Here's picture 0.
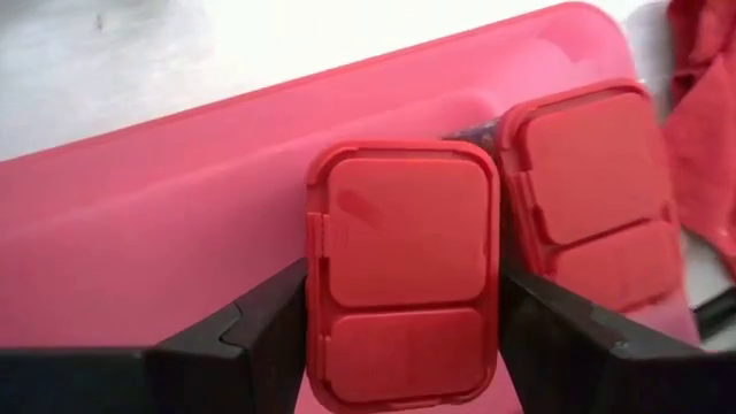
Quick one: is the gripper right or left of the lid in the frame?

left

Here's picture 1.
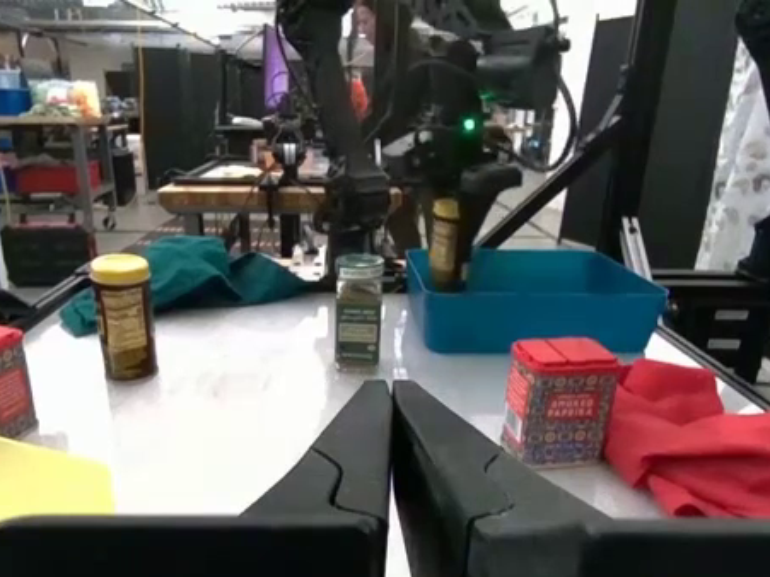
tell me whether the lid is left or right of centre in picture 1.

left

